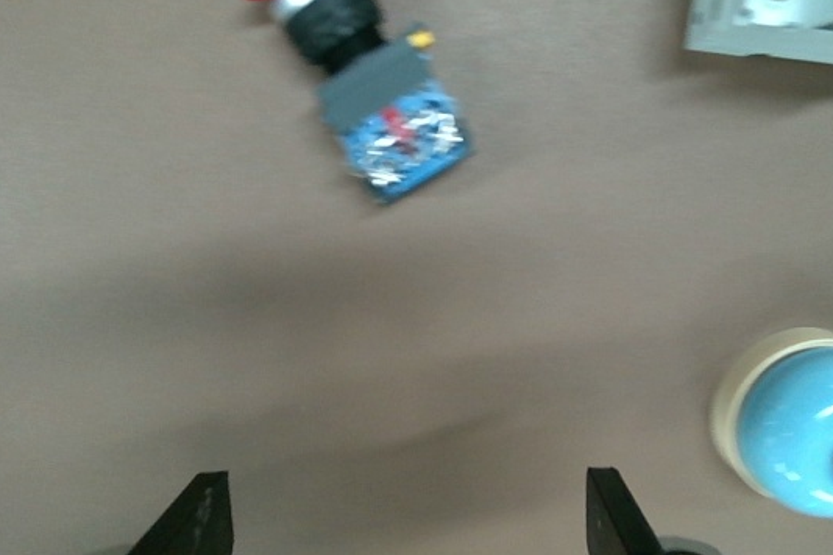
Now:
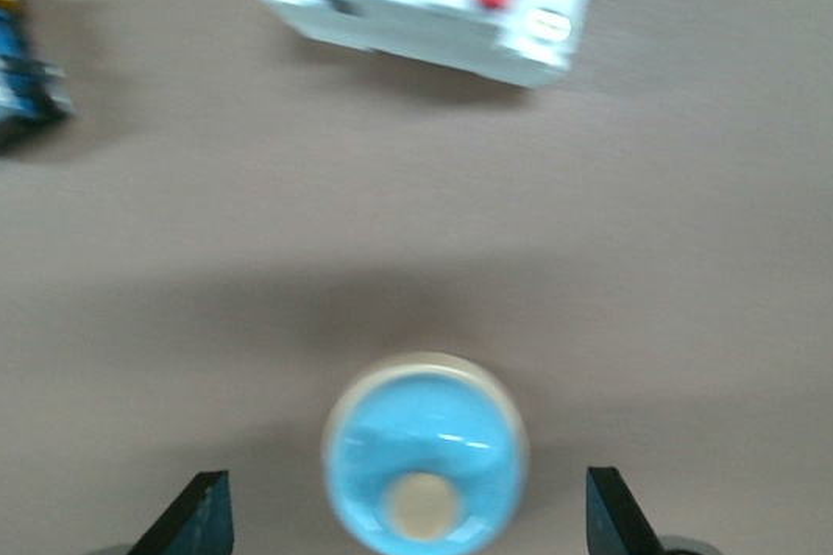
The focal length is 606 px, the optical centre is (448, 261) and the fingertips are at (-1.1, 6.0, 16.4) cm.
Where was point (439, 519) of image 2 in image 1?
out of view
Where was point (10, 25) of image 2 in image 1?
[431, 68]
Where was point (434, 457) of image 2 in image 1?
out of view
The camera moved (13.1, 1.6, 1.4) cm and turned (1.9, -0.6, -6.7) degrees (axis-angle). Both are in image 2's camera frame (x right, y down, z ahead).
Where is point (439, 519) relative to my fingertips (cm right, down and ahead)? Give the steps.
In image 1: out of view, so can't triangulate
Depth ≈ 16.5 cm
Right of the camera = (x − centre x) × depth ÷ focal length = (439 − 448) × 16.5 ÷ 606 = -0.2 cm
Down from the camera = (y − centre y) × depth ÷ focal length = (519 − 261) × 16.5 ÷ 606 = 7.0 cm
Offset = (right, down, depth) − fingertips = (-0.2, 7.0, 16.5) − (-1.1, 6.0, 16.4) = (0.9, 1.0, 0.1) cm
Would the fingertips close on that exact spot? maybe
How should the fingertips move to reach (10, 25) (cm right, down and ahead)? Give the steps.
In image 1: (431, 68)
Lens distortion: small
With the camera's turn undone = (431, 68) rotated by (-1.9, 0.6, 6.7) degrees = (459, 90)
Parallax in x = 459 − 10 = 449 px
Pixels from centre = 459 − 448 = 11 px
Depth = (focal length × move right − pixels from centre × move ahead) ÷ parallax = (606 × 13.1 − 11 × 1.4) ÷ 449 = (7938.6 − 15.4) ÷ 449 = 7923.2 ÷ 449 = 17.6 cm
Right of the camera ≈ -12.9 cm
Down from the camera ≈ -6.9 cm
Offset = (right, down, depth) − fingertips = (-12.9, -6.9, 17.6) − (-1.1, 6.0, 16.4) = (-11.8, -12.9, 1.2) cm
Would the fingertips close on that exact spot? no
